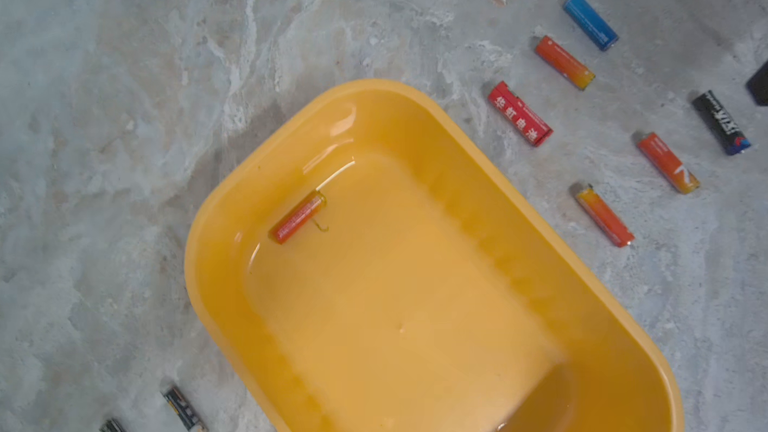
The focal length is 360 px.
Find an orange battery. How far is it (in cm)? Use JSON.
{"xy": [551, 52], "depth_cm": 24.5}
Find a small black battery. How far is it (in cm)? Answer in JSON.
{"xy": [707, 104], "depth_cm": 23.8}
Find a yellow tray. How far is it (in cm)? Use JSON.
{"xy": [425, 340], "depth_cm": 23.8}
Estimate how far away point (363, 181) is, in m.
0.250
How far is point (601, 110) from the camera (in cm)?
24.8
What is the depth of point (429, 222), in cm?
24.5
